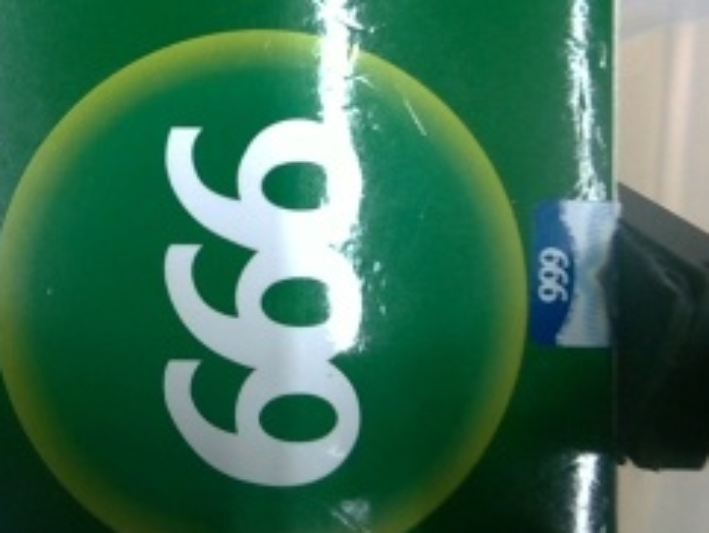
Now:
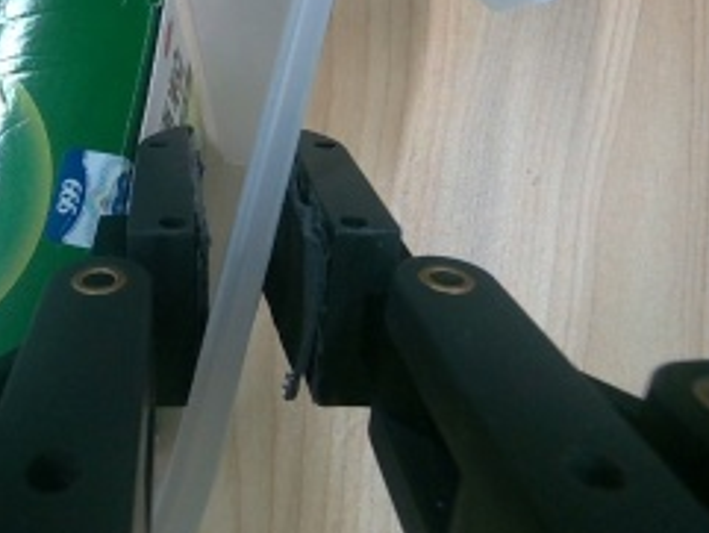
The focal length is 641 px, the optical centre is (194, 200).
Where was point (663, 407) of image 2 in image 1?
on the gripper
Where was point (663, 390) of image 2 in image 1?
on the gripper
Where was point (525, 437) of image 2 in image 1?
on the gripper
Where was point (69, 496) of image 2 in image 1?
on the gripper
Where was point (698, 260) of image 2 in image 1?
out of view
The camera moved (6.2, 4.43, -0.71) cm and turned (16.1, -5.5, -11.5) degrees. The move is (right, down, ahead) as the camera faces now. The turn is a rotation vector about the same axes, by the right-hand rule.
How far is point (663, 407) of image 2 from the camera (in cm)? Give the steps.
In image 1: it moves with the camera, so can't triangulate
Depth by eye ~ 5.9 cm
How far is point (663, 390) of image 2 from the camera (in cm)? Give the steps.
In image 1: it moves with the camera, so can't triangulate
Depth by eye ~ 6.0 cm
